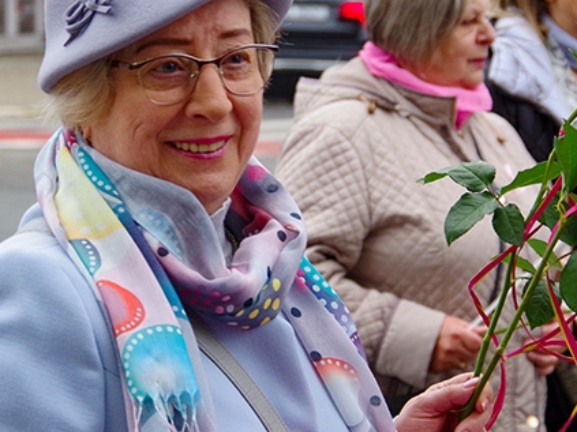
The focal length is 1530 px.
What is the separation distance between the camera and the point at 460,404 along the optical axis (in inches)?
90.4

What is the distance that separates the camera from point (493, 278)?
11.4ft

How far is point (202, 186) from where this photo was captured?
212 centimetres

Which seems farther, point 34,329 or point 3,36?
point 3,36

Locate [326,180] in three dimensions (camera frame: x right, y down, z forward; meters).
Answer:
(0.08, -0.08, 3.35)

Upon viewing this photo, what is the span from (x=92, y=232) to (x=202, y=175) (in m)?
0.21

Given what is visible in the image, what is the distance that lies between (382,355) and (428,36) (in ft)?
2.47

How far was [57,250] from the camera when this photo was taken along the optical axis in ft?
6.43

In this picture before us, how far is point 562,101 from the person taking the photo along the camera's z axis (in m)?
3.73

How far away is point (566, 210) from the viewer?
200 centimetres

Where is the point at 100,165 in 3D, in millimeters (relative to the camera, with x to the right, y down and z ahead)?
(-259, -70, 2094)

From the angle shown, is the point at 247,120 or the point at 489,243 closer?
the point at 247,120

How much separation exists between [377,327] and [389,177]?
1.08ft

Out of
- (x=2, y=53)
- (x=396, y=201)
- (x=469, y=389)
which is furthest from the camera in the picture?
(x=2, y=53)

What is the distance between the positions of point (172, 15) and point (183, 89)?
13cm

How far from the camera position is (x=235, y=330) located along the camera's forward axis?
6.94 feet

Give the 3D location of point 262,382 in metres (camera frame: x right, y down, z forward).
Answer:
(-0.04, 0.23, 2.11)

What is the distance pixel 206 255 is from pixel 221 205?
0.42ft

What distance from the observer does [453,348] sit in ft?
10.8

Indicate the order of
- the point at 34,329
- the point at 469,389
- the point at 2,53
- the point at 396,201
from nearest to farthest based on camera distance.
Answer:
the point at 34,329 → the point at 469,389 → the point at 396,201 → the point at 2,53

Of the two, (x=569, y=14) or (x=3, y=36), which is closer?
(x=569, y=14)

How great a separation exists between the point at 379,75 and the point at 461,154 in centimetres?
26

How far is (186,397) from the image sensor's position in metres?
1.88
